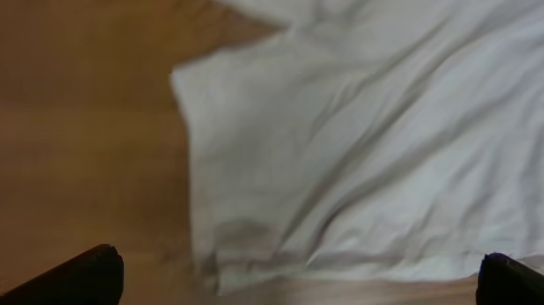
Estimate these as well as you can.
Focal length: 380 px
- What's the camera's distance to the surface at (x=64, y=60) (millimetres)? Tell me briefly.
- About 428 millimeters.
- How far from the camera would you say the surface at (x=342, y=90) is (millimetres)? Tell me briefly.
- Maybe 395 millimeters.
- So how far away from us is the surface at (x=251, y=274) in this picture (millimetres)? Answer in a sentence.
- I'd estimate 429 millimeters.
- What distance is the surface at (x=273, y=243) from the camera at (millimetres)? Answer in a sentence.
- The camera is 419 millimeters from the surface at (x=273, y=243).
